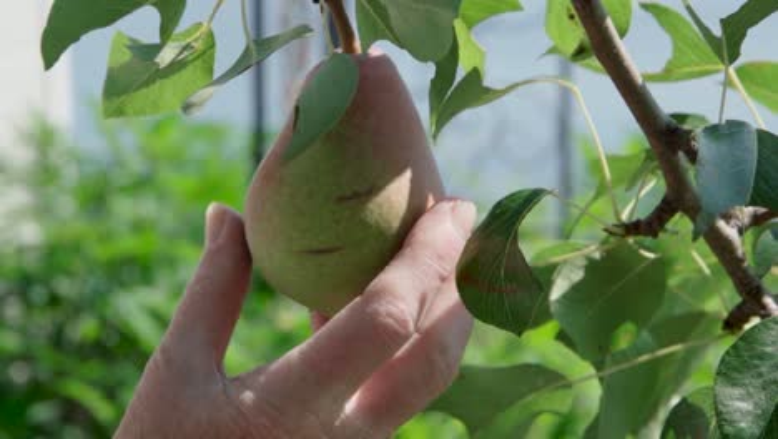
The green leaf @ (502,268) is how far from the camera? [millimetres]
661 mm.

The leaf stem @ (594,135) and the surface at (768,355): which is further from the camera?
The leaf stem @ (594,135).

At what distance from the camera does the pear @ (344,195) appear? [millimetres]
689 mm.

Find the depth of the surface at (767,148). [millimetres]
615 mm.

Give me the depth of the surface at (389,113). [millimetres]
709 mm.

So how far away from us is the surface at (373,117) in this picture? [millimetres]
703 mm.

